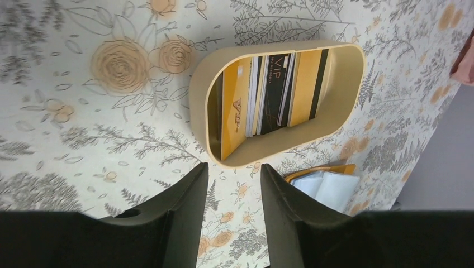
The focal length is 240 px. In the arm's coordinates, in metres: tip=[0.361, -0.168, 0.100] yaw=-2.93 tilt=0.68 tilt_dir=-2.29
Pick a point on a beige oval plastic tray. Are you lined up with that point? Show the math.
Beige oval plastic tray: pixel (259, 147)
Where the gripper would land, going straight down: (197, 133)
Offset right in the picture ≈ 0.068 m
Offset up in the picture ≈ -0.038 m
Picture right, in the arm's axes = (cos(yaw), sin(yaw)) = (cos(-2.93), sin(-2.93)) = (-0.978, -0.210)
Picture up, in the arm's axes = (-sin(yaw), cos(yaw)) = (0.210, -0.978)
Move = offset right * picture right + offset up * picture up = 0.068 * (-0.978, -0.210) + (-0.038) * (0.210, -0.978) = (-0.074, 0.023) m
Goal = tip + move = (0.361, -0.168) + (-0.074, 0.023) = (0.287, -0.145) m
Length of the move = sqrt((-0.074)^2 + 0.023^2) = 0.077 m
Lined up (within 0.02 m)? 0.077 >= 0.02, so no
